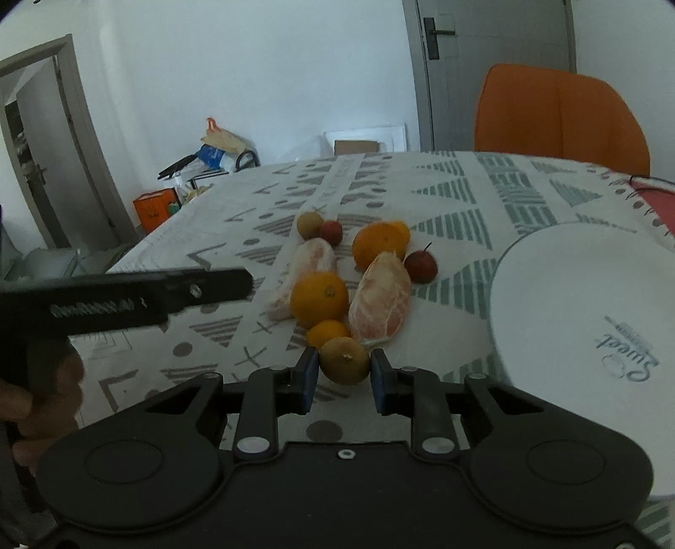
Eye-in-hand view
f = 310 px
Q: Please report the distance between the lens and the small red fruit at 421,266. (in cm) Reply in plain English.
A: Roughly 22.4 cm from the viewpoint.
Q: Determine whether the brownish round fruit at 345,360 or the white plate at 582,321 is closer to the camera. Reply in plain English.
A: Should be the brownish round fruit.
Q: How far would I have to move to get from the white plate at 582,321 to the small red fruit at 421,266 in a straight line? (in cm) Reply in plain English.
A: Straight line: 12.4 cm.
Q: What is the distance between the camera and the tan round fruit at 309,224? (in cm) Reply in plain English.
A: The tan round fruit at 309,224 sits about 30.2 cm away.
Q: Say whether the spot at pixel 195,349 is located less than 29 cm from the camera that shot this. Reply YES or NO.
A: YES.
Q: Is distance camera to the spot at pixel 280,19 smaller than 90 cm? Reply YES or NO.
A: NO.
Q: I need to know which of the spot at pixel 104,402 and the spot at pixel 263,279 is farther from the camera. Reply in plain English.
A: I'd go with the spot at pixel 263,279.
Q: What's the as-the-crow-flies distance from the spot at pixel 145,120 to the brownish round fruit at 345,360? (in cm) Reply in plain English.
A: About 256.9 cm, straight-line.
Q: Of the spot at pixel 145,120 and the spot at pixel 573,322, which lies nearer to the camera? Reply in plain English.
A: The spot at pixel 573,322 is nearer.
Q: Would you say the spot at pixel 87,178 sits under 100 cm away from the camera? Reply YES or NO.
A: NO.
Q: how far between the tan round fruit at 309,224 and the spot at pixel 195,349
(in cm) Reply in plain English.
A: ~15.7 cm
